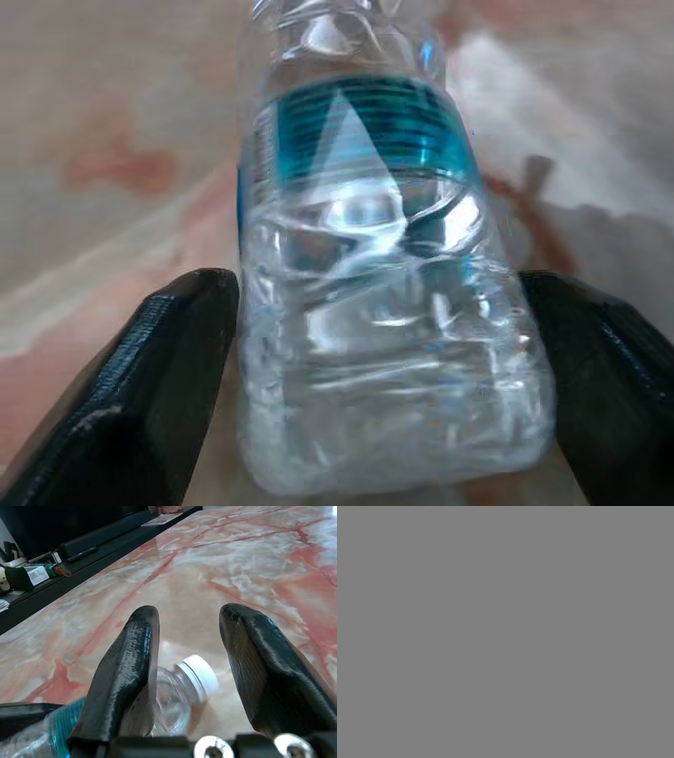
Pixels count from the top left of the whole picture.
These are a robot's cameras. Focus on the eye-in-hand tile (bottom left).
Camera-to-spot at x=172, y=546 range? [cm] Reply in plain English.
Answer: Roughly 47.4 cm from the viewpoint.
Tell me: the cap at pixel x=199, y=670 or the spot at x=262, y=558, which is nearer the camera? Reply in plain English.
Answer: The cap at pixel x=199, y=670 is nearer.
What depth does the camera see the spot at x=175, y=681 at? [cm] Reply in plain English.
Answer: It's roughly 14.4 cm from the lens.
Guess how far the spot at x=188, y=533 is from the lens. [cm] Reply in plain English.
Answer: Estimated at 53.1 cm.
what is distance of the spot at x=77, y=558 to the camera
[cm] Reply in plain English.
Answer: It's 109.9 cm away.
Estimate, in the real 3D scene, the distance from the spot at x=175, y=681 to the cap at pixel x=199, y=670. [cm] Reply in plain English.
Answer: ~1.8 cm
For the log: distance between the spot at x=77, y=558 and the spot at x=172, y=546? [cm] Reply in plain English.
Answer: Roughly 80.3 cm.
